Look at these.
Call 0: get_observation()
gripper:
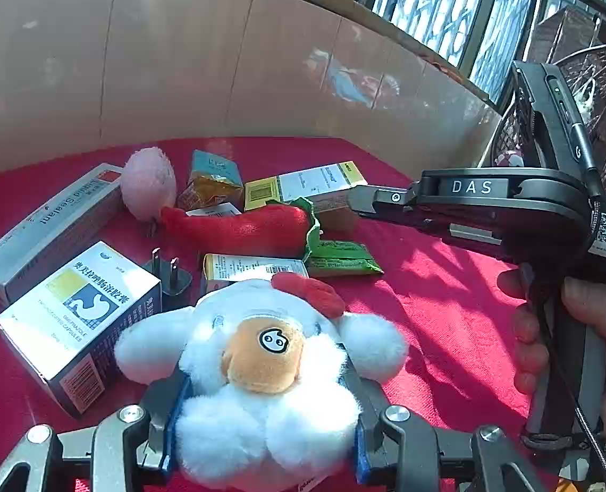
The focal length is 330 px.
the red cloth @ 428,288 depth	12.2in.
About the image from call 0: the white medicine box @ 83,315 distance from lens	4.9in.
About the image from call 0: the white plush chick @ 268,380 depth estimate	3.5in.
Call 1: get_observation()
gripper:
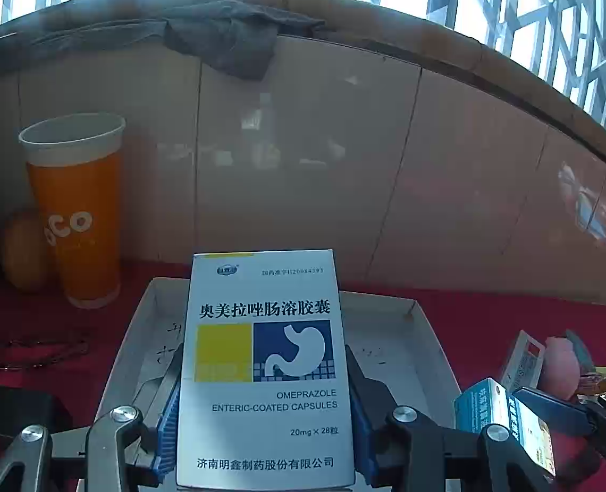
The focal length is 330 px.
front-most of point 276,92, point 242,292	Point 242,292.
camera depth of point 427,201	13.3in.
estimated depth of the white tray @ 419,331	11.4in.
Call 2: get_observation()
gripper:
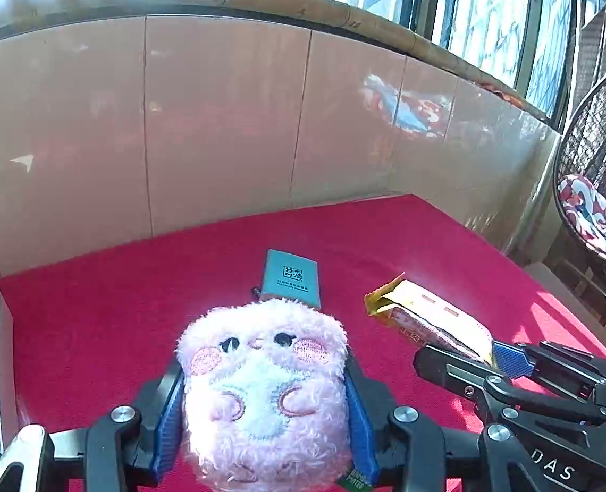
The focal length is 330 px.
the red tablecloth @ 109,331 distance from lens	9.3in.
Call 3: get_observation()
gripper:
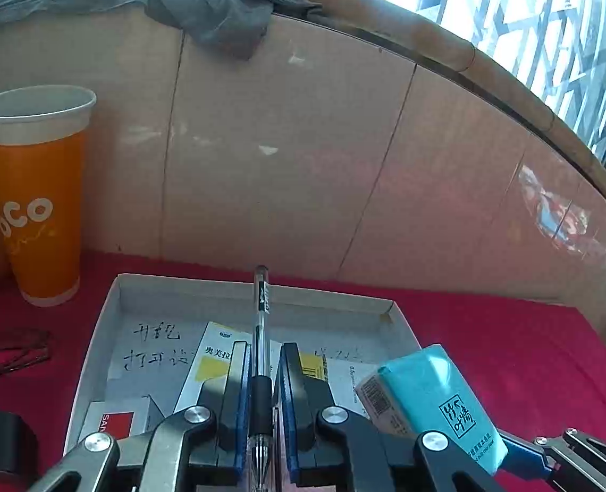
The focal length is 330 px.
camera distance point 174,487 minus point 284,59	-7.1in.
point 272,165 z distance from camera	11.1in.
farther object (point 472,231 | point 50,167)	Point 472,231.
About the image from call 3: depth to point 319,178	11.8in.
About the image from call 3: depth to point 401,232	14.1in.
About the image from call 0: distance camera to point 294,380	3.6in.
